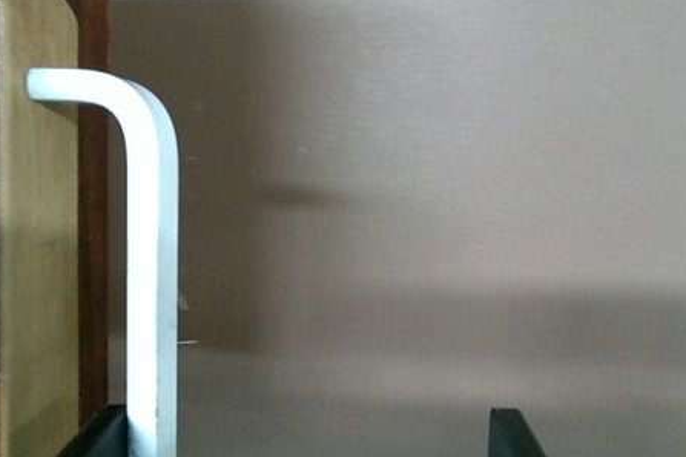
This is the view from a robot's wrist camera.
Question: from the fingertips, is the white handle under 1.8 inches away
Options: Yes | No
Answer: No

